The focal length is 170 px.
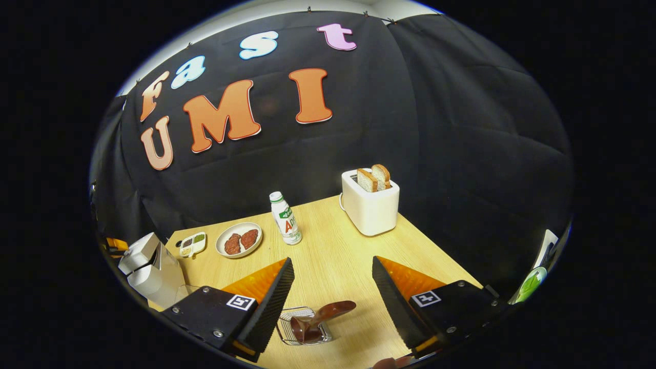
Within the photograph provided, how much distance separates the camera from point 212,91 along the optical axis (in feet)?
1.548

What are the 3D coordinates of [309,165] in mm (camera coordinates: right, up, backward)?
(-88, 119, -744)

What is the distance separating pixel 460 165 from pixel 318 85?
0.758m

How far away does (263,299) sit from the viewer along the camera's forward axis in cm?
7.4

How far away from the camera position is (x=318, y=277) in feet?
1.188

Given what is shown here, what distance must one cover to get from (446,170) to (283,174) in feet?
2.601

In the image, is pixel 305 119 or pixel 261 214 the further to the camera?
pixel 261 214

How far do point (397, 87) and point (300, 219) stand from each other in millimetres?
862

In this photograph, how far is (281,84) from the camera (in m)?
0.552

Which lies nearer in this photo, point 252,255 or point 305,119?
point 252,255

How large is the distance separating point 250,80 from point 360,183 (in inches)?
26.43

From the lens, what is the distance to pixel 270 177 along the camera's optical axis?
0.728 m

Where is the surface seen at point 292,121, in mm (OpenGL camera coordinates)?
(-157, 322, -640)

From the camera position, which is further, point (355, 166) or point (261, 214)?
point (355, 166)

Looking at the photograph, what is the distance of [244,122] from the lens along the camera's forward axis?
0.589m

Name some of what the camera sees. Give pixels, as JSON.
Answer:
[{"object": "chopstick holder", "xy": [303, 326]}]

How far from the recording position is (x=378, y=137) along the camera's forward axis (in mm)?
749

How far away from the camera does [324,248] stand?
464 mm
